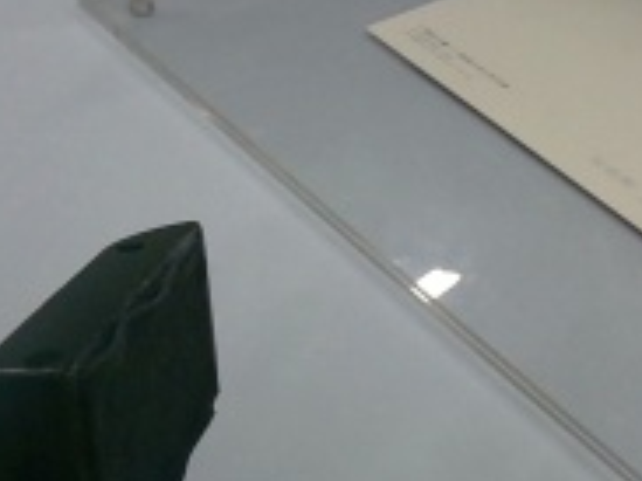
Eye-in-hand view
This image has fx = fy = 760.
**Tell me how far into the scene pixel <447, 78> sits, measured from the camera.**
Pixel <447, 78> is at a depth of 25.9 centimetres.

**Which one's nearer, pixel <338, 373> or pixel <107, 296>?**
Of pixel <107, 296> and pixel <338, 373>, the one nearer the lens is pixel <107, 296>.

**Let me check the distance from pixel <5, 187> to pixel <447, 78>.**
The distance separating pixel <5, 187> and pixel <447, 78> is roughly 13.9 centimetres.

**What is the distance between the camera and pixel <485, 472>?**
In this image, the depth of pixel <485, 472> is roughly 15.7 centimetres.

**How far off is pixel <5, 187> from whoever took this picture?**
The estimated depth of pixel <5, 187> from the camera is 21.1 centimetres.

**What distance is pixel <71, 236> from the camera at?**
From where the picture was taken, pixel <71, 236> is about 20.1 centimetres away.

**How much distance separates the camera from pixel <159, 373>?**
Pixel <159, 373> lies at roughly 8.9 centimetres from the camera.

